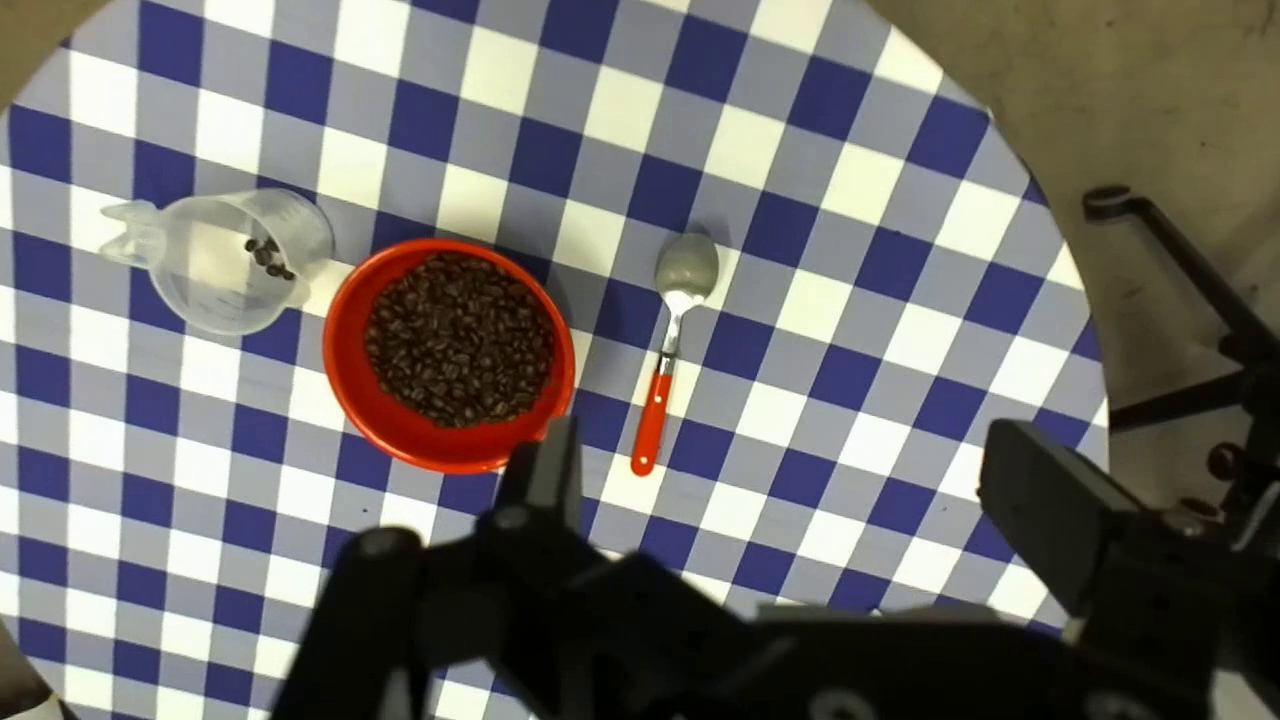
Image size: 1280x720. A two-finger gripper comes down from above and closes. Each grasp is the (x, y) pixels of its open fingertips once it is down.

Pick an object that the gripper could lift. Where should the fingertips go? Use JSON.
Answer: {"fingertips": [[645, 253], [716, 300]]}

